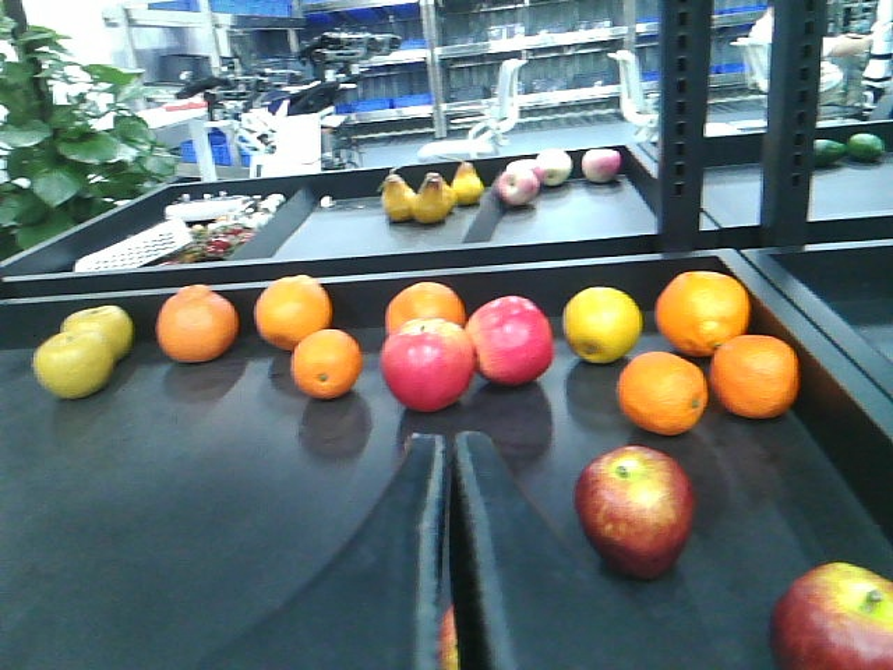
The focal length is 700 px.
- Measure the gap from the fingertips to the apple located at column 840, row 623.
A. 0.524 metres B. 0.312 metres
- B.
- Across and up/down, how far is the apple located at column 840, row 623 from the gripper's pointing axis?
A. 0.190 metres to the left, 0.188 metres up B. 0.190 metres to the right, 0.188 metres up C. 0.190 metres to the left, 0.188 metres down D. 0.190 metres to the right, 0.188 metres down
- D.
